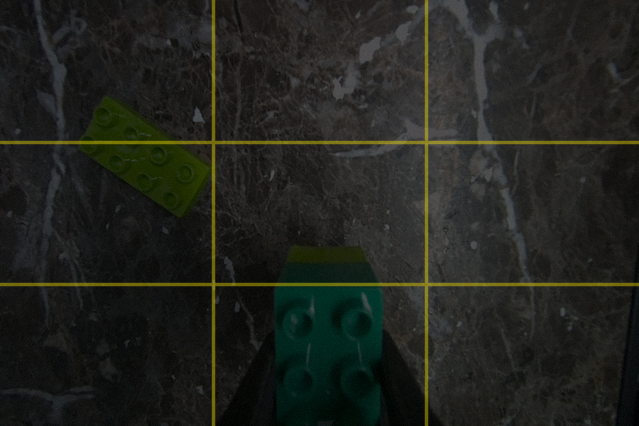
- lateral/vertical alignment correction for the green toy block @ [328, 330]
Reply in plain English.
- Move 0.2 centimeters right and 2.7 centimeters up.
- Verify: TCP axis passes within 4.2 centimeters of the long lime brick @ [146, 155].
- nope
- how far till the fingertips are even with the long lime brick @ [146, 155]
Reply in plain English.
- 7.0 centimeters forward.
